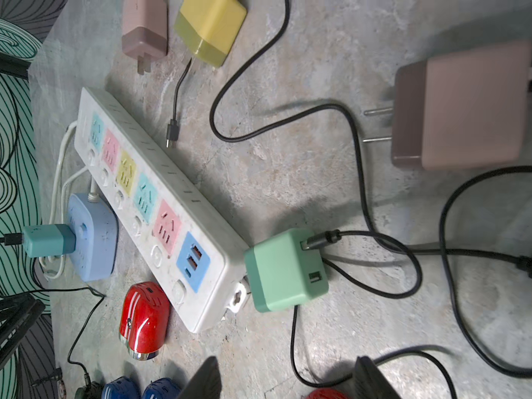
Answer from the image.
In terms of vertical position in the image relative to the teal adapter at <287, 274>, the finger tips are further down.
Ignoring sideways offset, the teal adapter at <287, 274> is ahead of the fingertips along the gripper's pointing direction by 2.3 inches.
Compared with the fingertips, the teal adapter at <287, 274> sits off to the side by 0.1 inches right.
